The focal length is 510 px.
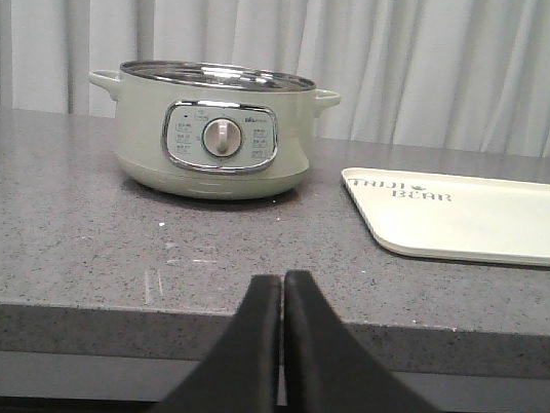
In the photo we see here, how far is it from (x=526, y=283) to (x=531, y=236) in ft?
0.39

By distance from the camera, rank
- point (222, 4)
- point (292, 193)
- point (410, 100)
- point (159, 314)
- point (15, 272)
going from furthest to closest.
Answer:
point (410, 100) → point (222, 4) → point (292, 193) → point (15, 272) → point (159, 314)

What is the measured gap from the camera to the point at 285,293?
10.6 centimetres

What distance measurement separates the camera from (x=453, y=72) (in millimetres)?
943

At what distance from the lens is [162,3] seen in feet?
2.88

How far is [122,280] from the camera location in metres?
0.40

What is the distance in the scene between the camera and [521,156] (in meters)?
1.00

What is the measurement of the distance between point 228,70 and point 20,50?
440mm

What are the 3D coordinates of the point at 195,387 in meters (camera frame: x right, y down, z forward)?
(-0.011, 0.025, 0.074)

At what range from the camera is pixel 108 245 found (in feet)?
1.49

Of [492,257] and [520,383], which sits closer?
[520,383]

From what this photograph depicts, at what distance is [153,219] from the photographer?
1.697 feet

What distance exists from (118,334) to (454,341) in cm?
24.6

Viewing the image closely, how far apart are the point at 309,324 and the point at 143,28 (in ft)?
3.04

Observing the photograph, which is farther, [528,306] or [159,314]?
[528,306]

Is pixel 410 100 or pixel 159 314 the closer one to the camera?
pixel 159 314

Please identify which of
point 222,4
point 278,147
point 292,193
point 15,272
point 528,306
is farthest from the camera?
point 222,4

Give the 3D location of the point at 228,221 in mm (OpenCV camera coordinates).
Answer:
(-49, 16, 532)

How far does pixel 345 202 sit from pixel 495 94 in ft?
1.75

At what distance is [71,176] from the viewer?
0.61 meters

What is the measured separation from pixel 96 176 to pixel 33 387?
0.29m

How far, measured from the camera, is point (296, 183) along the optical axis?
605 mm

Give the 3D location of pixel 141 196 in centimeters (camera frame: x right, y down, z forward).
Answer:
(-15.0, -1.1, 57.0)
